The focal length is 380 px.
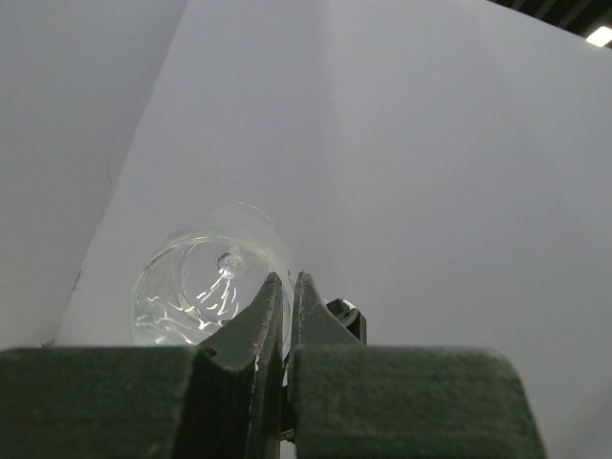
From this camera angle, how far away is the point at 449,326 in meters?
0.611

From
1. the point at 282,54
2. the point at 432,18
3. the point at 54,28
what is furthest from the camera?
the point at 282,54

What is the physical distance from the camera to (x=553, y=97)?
20.99 inches

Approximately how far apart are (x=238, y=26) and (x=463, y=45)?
1.221 ft

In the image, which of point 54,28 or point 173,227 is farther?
point 173,227

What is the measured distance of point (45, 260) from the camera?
2.288 ft

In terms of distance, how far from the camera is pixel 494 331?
594mm

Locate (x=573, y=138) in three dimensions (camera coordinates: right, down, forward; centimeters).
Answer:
(38.0, -13.8, 53.3)

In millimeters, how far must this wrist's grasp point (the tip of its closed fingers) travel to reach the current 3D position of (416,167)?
492

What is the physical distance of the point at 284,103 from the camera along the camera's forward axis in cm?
63.8

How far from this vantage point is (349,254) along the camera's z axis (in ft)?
2.091

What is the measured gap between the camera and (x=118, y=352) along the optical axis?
0.034 meters

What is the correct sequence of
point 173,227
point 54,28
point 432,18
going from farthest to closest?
1. point 173,227
2. point 432,18
3. point 54,28

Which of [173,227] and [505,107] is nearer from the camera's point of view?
[505,107]

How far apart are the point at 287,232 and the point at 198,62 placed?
13.65 inches

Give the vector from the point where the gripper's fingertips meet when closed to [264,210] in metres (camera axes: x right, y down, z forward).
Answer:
(-0.073, -0.060, 0.520)

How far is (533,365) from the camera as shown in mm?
585

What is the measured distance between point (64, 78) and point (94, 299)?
462 millimetres

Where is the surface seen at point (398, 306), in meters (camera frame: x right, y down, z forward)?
(0.149, 0.121, 0.627)

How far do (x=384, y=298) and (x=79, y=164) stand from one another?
0.580 meters

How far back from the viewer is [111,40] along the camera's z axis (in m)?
0.584

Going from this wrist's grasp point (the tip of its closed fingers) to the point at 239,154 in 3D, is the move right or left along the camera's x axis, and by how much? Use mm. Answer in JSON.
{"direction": "left", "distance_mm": 118}

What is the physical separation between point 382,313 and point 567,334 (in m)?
0.281

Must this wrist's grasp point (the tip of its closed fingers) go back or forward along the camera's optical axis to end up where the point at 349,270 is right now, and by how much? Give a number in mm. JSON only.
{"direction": "forward", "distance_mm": 491}

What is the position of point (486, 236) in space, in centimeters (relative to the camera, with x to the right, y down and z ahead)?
(27.4, 0.4, 57.8)

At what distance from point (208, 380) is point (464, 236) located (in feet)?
1.973
